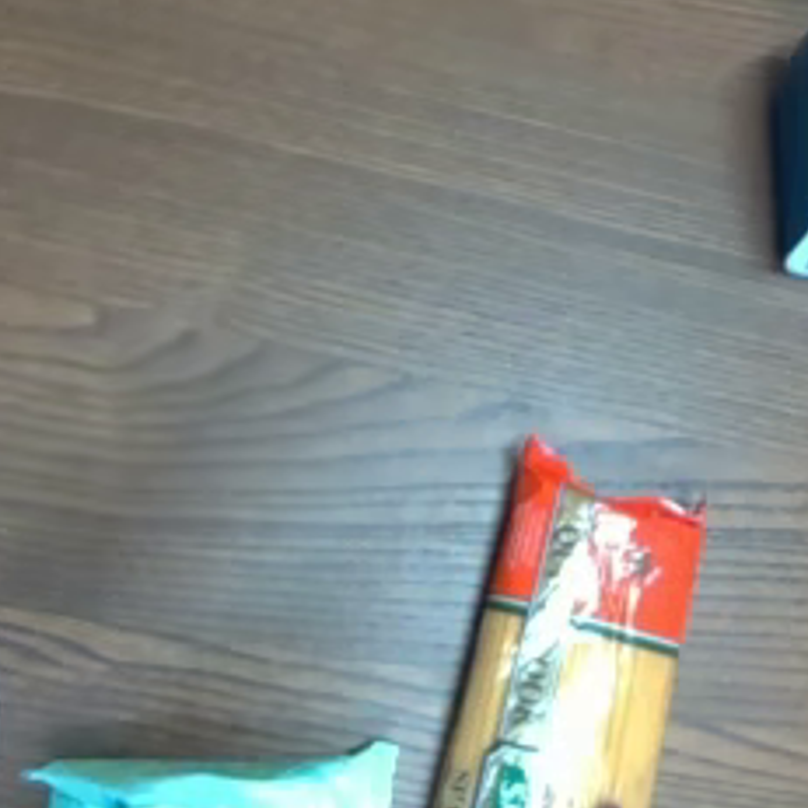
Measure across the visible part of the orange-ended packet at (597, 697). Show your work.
True span ≈ 8.2 cm
Edge pixels: (471, 665), (667, 716)
Span in the image = √((667 - 471)² + (716 - 665)²) = 203 px
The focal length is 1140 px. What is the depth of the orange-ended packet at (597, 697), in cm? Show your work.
Distance from the camera = focal length · true span / span in the image = 1140 · 8.2 / 203 = 46.0 cm
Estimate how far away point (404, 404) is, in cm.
49.7
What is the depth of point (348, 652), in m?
0.46
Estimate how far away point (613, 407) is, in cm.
52.1
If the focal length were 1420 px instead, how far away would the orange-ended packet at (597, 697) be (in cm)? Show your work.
Distance from the camera = focal length · true span / span in the image = 1420 · 8.2 / 203 = 57.4 cm
